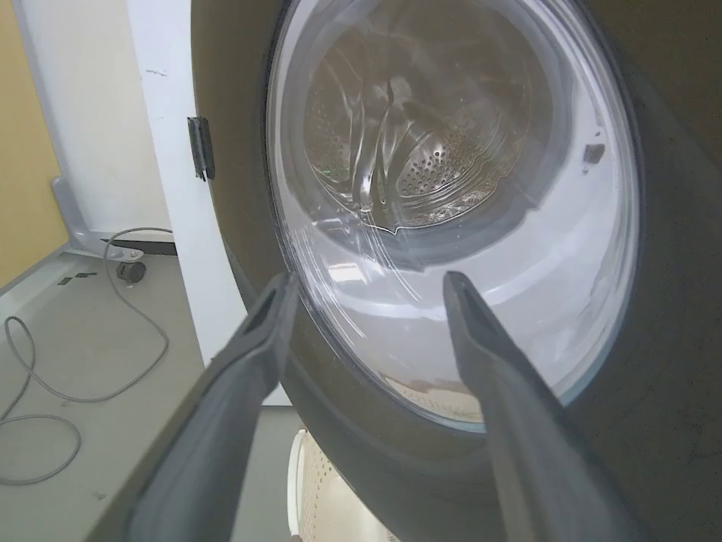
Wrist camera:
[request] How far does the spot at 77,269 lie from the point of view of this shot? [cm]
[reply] 100.4
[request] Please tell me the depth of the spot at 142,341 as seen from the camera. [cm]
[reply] 79.3
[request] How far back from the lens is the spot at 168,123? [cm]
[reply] 38.2
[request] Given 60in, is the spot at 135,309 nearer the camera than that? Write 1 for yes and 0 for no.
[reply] 1
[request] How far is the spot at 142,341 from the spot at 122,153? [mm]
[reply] 473
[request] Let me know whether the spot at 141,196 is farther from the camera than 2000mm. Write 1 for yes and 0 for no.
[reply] 0
